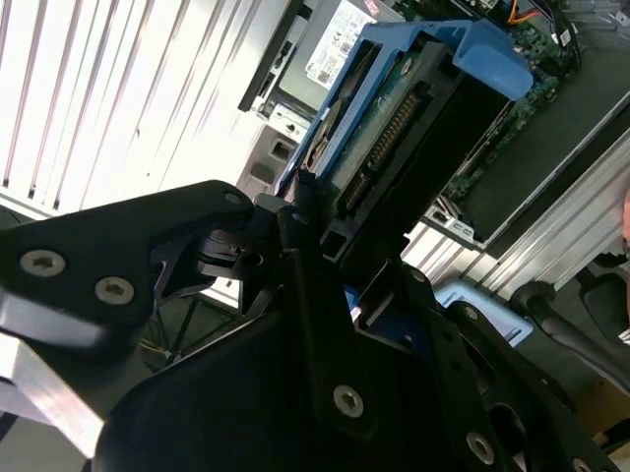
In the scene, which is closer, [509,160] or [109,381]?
[109,381]

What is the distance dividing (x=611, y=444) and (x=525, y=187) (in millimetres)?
2225

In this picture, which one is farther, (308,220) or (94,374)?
(308,220)

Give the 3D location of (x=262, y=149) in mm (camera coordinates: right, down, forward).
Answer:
(-77, -128, 595)

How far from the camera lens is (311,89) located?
0.403m

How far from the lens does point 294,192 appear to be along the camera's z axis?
0.496 ft

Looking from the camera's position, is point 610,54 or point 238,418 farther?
point 610,54

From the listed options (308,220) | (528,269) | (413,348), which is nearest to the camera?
(413,348)

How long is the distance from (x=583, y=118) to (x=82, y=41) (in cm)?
64.0

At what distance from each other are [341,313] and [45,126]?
0.671m

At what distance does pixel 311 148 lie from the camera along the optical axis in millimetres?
212

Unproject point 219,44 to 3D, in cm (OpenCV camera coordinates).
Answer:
(-12.7, -25.7, 52.6)

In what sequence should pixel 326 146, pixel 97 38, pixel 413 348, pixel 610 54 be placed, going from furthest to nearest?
pixel 97 38, pixel 610 54, pixel 326 146, pixel 413 348

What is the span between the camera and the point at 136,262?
0.251 ft

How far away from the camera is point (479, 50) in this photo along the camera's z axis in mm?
98

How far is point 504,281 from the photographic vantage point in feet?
2.362

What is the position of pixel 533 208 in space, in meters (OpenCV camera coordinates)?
(0.257, -0.030, 0.453)

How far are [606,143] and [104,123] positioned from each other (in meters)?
0.653

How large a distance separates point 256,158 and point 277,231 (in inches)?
19.98

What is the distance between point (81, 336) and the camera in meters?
0.063

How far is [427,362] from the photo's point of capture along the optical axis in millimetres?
87

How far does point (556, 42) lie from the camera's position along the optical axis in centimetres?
46.9

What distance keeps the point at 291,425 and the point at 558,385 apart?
253.2 centimetres
